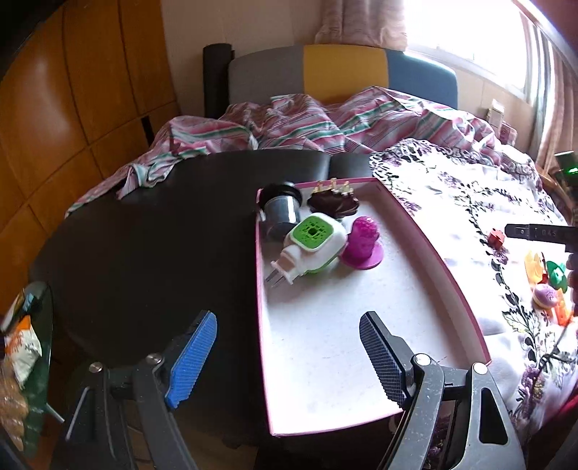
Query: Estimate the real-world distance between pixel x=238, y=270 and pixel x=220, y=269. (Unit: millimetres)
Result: 23 millimetres
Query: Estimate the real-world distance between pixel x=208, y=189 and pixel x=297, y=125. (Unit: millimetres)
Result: 386 millimetres
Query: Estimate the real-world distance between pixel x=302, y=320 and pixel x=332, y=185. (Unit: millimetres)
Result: 154 millimetres
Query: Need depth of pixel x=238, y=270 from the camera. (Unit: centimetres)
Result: 25.5 centimetres
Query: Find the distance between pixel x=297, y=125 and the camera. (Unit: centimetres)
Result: 61.0 centimetres
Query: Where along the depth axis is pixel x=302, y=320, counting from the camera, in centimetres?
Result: 19.8 centimetres
